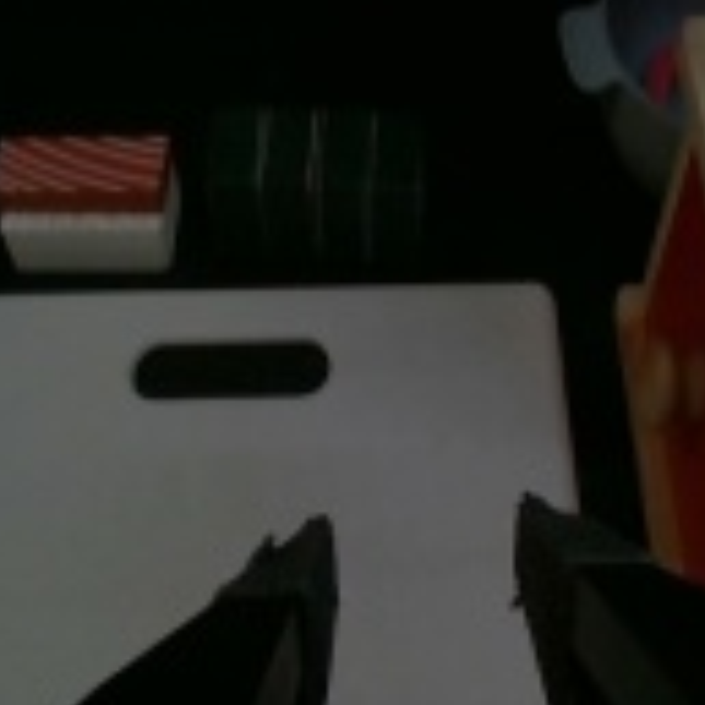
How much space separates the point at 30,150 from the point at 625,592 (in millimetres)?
323

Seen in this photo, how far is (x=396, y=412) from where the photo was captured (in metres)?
0.326

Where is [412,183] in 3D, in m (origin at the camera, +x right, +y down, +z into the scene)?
(0.024, -0.050, 0.348)

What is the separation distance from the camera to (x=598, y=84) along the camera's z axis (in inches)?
14.51

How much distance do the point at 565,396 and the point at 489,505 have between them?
48 mm

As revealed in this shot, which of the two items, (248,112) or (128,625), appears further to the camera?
(248,112)

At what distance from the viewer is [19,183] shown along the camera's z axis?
1.174ft

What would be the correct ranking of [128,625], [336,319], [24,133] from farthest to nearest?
[24,133] → [336,319] → [128,625]

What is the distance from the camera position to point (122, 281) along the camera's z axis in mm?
366

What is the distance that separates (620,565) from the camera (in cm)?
11.2

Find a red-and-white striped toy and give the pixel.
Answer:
[79, 188]

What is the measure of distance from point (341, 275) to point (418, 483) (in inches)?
3.42

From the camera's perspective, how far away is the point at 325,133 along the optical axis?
1.181 feet

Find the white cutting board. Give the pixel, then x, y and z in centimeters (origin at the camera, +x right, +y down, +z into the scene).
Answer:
(57, 576), at (-10.3, 5.9, 29.8)

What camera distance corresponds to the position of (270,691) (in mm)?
92

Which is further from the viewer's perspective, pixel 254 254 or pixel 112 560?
pixel 254 254

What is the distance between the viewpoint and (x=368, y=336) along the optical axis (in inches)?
13.58

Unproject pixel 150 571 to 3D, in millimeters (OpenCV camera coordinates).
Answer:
(-71, 58, 298)

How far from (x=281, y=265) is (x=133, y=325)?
6.3 centimetres
